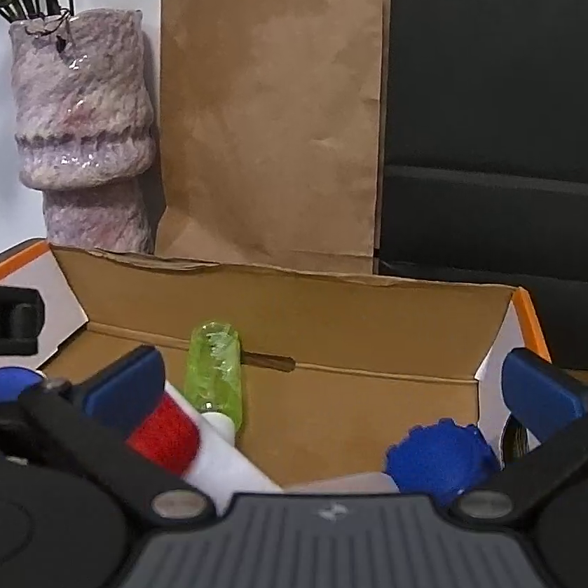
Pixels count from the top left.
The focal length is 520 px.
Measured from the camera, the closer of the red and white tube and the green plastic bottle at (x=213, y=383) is the red and white tube.
